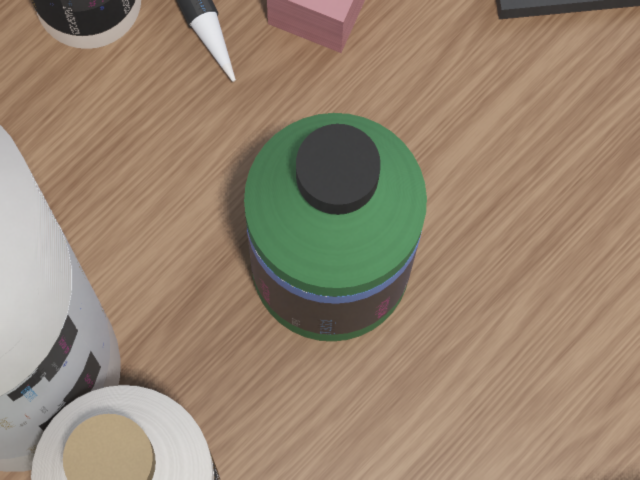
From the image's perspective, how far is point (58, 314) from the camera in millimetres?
535

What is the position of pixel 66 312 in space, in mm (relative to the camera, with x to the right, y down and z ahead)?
(-85, 24, 547)

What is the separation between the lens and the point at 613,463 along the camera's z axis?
693mm

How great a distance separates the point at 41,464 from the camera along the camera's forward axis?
0.582m

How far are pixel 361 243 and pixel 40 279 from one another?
0.144 m

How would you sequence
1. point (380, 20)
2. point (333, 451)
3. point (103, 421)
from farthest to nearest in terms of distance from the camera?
point (380, 20) > point (333, 451) > point (103, 421)

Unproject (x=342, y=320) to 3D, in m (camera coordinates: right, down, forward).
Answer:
(0.009, 0.033, 0.665)

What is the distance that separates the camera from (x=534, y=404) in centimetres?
69.9

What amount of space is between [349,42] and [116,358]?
0.180m

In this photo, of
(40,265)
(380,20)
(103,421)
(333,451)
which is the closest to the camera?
(40,265)

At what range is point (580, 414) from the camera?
0.698 m

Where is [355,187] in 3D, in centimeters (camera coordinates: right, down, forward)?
(1.2, -1.8, 57.4)

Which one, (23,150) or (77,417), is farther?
(23,150)

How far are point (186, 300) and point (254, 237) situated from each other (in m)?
0.105

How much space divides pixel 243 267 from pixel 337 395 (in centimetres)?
7.0

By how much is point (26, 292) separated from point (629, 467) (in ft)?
1.026

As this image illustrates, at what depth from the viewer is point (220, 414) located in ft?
2.284

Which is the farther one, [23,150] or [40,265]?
[23,150]

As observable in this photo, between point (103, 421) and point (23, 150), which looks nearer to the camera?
point (103, 421)

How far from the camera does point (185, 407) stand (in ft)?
2.286

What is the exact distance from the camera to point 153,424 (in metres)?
0.574

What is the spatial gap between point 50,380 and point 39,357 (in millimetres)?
33

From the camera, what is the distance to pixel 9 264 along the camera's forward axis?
0.466 meters
